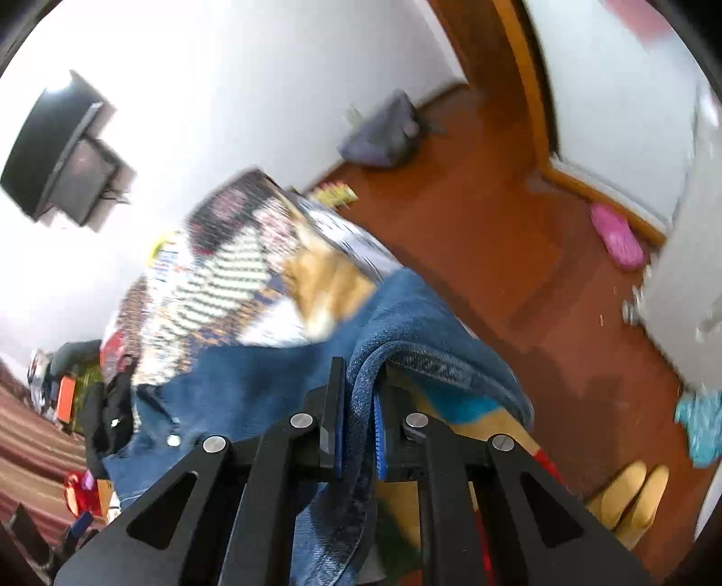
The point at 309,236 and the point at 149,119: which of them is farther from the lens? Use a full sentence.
Of the point at 309,236 and the point at 149,119, the camera is farther from the point at 149,119.
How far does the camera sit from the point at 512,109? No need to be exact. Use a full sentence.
Seen from the camera, the point at 512,109 lies at a depth of 1.06 m.
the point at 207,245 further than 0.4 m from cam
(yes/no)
yes
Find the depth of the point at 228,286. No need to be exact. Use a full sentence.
The camera is separated from the point at 228,286 by 0.51 m.
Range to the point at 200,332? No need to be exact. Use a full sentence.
The point at 200,332 has a depth from the camera of 0.45 m.
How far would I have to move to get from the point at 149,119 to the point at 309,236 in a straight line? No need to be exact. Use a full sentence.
Going straight from the point at 149,119 to the point at 309,236 covers 1.16 m.
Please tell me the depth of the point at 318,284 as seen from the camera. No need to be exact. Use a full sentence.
The camera depth at the point at 318,284 is 0.31 m.
